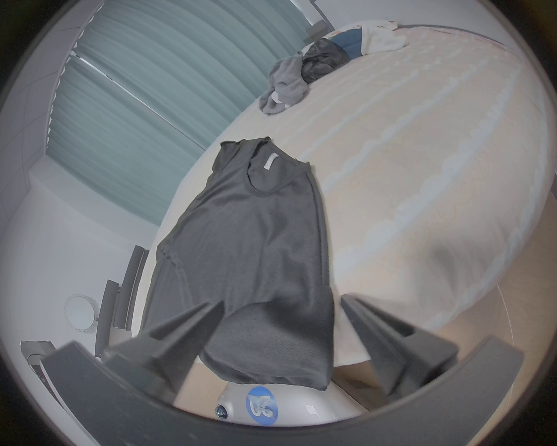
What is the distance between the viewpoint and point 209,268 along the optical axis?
216mm

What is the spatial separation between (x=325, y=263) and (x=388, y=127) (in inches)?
6.40

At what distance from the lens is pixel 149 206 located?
1851mm

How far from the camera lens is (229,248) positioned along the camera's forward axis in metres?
0.205

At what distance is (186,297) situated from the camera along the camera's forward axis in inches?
8.84

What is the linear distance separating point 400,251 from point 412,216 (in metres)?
0.028

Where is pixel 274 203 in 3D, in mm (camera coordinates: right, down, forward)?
(-4, -24, 184)

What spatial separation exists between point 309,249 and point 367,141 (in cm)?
13.4

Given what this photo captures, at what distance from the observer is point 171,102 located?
3.361ft

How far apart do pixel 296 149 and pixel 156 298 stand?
1.689 feet

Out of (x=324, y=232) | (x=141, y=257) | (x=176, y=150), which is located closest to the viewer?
(x=324, y=232)

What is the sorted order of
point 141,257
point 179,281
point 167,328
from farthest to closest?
point 141,257 → point 179,281 → point 167,328

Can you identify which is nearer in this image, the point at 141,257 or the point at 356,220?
the point at 356,220

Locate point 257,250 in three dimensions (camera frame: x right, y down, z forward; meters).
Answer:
(-0.022, 0.030, 0.164)

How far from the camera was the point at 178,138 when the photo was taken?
4.307ft

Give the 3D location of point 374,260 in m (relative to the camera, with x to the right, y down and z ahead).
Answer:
(0.066, 0.026, 0.091)

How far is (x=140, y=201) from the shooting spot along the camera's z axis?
1.743m

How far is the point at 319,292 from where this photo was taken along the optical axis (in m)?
0.102

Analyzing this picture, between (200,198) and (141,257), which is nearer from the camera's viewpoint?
(200,198)

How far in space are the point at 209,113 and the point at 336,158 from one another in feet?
5.418

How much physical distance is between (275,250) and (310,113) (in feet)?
0.890

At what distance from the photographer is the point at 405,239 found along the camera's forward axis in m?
0.083

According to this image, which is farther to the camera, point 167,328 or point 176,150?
point 176,150
